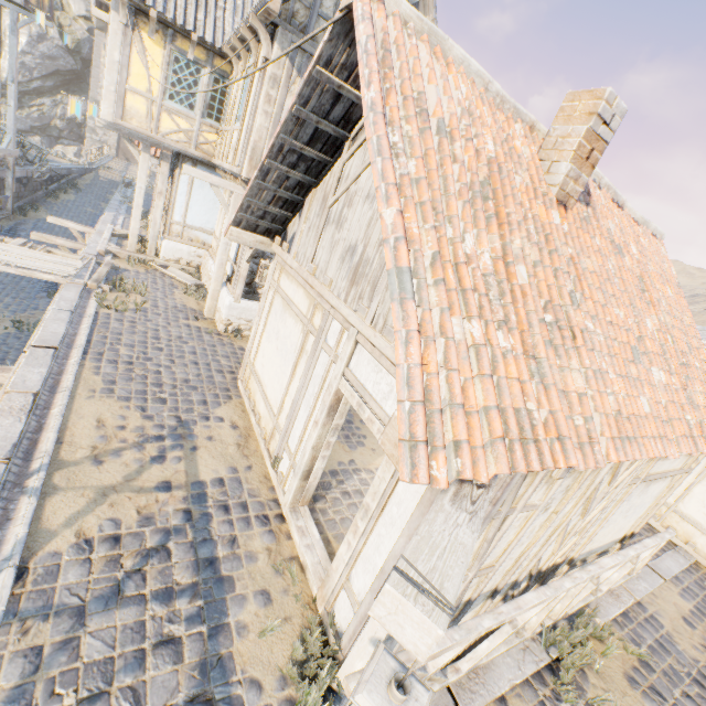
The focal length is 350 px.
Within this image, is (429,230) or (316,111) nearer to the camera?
(429,230)

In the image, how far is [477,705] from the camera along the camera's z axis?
3721 mm

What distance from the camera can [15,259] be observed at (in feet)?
28.1

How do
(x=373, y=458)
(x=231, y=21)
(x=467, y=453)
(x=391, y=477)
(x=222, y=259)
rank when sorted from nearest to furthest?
(x=467, y=453), (x=391, y=477), (x=373, y=458), (x=222, y=259), (x=231, y=21)

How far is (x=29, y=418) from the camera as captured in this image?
16.0ft

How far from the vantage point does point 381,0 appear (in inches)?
127

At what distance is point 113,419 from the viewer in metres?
5.51

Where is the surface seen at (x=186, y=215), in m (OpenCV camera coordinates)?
(-5.97, -4.94, 12.69)

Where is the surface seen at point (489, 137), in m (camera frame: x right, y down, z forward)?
(1.45, -2.29, 3.74)

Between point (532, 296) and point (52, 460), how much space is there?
19.6 ft

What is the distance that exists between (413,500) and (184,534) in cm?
297

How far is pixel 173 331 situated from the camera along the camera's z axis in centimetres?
882

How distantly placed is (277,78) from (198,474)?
824 cm

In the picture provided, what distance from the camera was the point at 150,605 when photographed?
3.52 metres

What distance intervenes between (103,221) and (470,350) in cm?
1795

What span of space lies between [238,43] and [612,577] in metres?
13.8

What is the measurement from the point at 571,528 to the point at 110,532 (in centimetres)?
540

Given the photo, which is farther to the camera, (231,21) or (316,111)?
(231,21)

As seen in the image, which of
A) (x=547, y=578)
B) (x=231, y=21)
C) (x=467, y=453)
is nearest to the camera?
(x=467, y=453)

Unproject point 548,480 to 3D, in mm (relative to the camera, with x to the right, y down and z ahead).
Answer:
(1742, 1134, 3141)

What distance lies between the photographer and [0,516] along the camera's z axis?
3709 mm

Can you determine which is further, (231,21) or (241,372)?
(231,21)

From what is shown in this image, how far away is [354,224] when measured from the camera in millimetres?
4352
